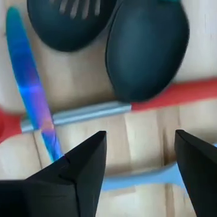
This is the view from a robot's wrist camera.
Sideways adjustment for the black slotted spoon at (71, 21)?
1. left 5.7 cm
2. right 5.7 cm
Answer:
1.
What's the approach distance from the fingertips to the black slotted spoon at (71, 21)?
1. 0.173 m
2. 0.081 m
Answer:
2.
